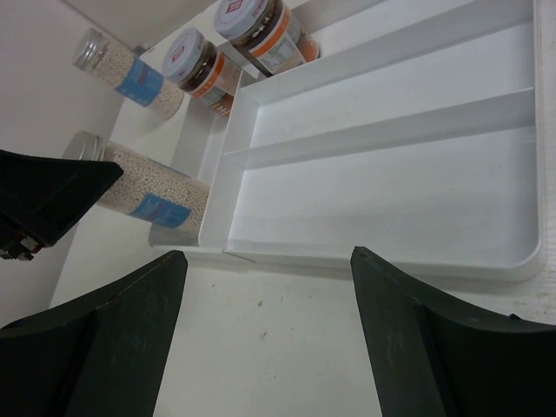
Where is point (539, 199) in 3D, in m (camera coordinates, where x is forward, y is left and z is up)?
(0.166, -0.128, 0.006)

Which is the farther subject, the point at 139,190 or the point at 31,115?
the point at 31,115

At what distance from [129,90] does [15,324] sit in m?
0.500

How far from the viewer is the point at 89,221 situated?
0.640 metres

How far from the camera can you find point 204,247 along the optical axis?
32.9 cm

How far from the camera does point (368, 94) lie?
0.981 feet

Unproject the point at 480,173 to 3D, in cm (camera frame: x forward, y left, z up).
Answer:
(21.8, -12.9, 2.5)

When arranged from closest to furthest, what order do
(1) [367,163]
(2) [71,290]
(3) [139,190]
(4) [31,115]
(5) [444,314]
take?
(5) [444,314] < (1) [367,163] < (3) [139,190] < (2) [71,290] < (4) [31,115]

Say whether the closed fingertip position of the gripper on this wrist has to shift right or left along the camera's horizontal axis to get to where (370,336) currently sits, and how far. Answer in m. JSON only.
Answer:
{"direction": "right", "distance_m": 0.037}

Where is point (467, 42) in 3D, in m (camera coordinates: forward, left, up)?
(0.254, -0.142, 0.127)

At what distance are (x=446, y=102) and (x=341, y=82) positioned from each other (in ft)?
0.353

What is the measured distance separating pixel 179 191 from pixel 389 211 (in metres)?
0.199

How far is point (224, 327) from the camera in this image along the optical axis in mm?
322

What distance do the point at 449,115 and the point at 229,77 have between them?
24.5 cm

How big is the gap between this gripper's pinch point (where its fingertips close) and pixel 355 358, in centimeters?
12.9

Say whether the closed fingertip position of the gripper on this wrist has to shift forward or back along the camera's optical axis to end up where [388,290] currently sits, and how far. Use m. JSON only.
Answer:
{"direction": "back", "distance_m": 0.050}

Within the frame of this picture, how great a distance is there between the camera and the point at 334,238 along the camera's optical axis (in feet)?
0.894

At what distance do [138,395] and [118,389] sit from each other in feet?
0.046

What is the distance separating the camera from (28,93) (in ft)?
2.198

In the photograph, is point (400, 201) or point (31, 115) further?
point (31, 115)

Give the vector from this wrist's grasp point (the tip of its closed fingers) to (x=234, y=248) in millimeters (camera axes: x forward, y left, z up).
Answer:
(192, 39, -17)

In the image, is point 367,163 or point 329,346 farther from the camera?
point 367,163

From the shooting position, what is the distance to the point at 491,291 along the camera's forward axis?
0.194m

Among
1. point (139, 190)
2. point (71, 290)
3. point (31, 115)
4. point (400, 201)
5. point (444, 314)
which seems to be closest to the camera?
point (444, 314)

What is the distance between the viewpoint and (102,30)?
779 millimetres

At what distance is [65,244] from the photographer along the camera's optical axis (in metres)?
0.709

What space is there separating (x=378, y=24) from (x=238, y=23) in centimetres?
13.2
